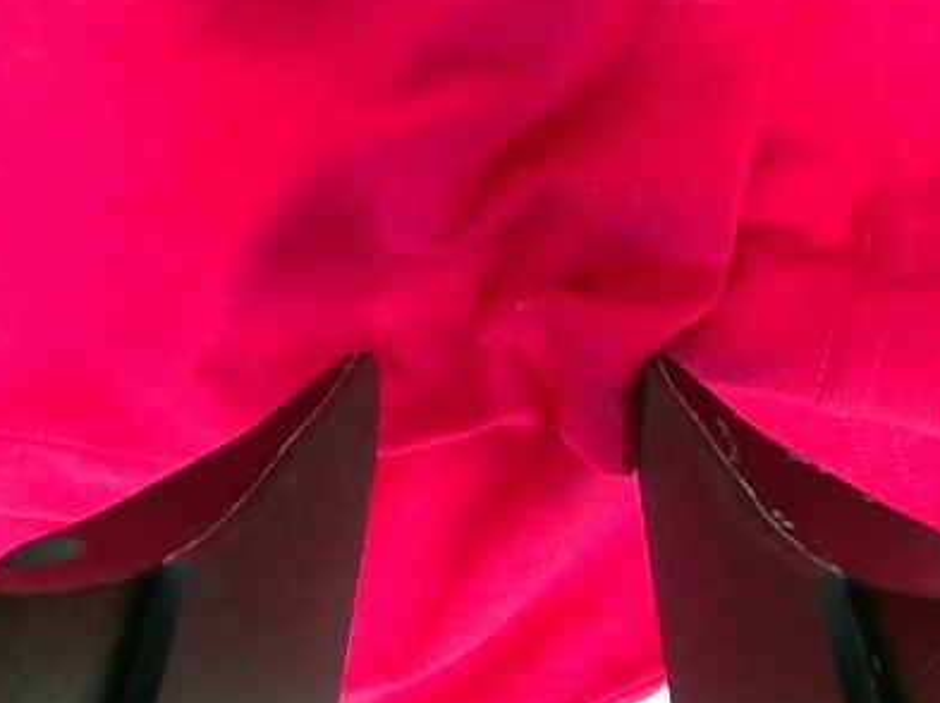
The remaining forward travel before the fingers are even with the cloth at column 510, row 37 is four centimetres.
